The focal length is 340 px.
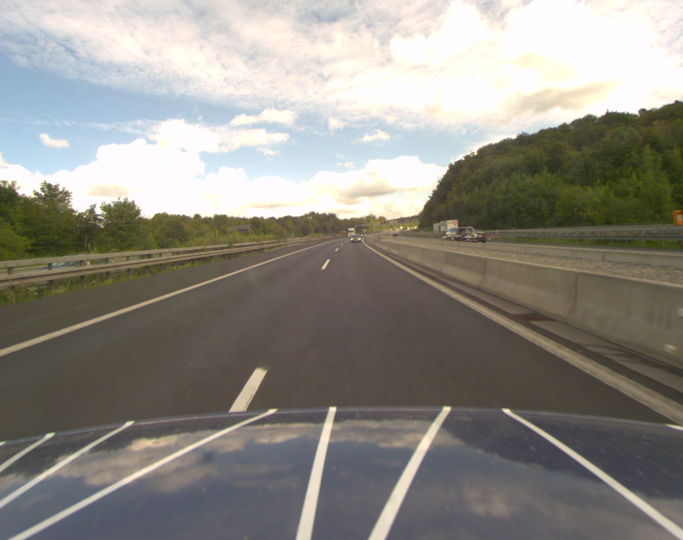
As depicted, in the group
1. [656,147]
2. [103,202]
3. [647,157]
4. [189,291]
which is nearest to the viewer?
[189,291]

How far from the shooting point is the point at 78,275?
11806mm

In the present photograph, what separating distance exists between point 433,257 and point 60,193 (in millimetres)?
45582

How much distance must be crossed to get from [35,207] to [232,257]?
24.0 metres

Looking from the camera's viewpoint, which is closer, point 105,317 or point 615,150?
point 105,317

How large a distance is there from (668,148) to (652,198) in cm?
2030

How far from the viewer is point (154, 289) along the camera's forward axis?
11405mm

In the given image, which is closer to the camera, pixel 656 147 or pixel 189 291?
pixel 189 291

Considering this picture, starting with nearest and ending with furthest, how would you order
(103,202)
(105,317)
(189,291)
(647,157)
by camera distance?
(105,317)
(189,291)
(103,202)
(647,157)

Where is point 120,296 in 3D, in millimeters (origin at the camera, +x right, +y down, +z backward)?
(-6805, 785, -10307)

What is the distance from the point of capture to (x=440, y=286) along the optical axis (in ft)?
33.9

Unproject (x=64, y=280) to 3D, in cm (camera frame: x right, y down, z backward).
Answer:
(-925, 32, -1109)

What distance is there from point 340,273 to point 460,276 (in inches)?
202

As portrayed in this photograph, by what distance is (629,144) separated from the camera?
230ft

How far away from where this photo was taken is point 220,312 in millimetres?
7695

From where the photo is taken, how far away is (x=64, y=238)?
36746 mm

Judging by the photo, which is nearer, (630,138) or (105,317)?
(105,317)

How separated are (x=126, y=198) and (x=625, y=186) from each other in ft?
283

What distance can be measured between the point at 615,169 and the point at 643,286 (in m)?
85.2

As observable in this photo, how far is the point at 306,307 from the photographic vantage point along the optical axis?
319 inches

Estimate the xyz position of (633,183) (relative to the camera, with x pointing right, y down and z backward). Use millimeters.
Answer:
(55433, -16607, -64516)

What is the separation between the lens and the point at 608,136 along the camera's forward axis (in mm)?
74084

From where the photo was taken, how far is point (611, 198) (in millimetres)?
59118
